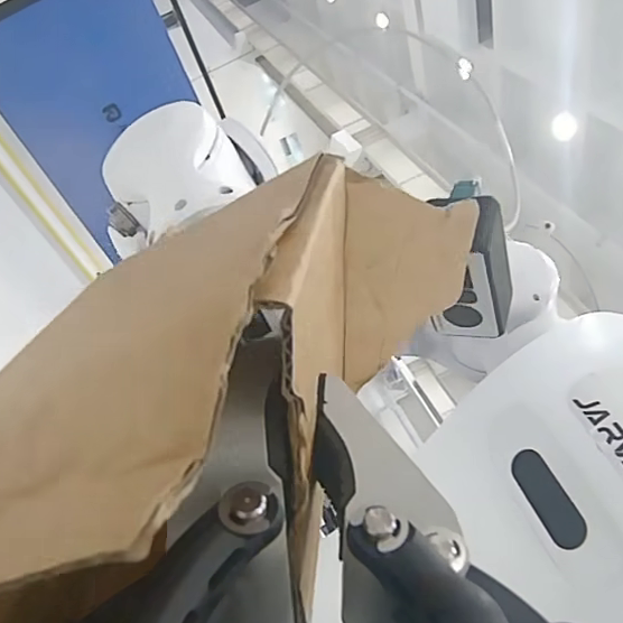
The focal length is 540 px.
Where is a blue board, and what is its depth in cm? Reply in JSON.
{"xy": [70, 70], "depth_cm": 251.1}
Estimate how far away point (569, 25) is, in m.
4.075
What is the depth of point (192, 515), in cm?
8.9
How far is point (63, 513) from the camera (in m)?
0.070
